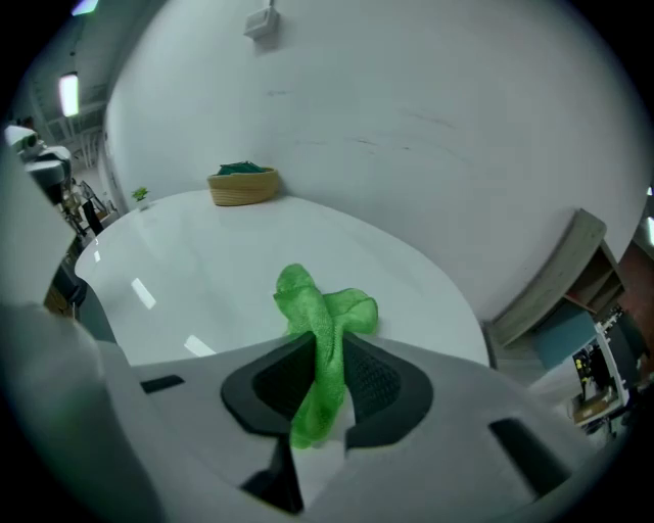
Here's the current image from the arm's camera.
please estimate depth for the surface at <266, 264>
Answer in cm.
Around 22.8 cm

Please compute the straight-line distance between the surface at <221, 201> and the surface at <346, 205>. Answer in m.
Around 0.378 m

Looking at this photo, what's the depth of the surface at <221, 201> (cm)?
Around 38.8 cm

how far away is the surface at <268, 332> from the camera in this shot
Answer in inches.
Around 5.8 in

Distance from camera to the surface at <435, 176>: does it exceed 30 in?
No

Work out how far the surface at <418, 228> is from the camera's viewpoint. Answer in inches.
Around 16.2 in

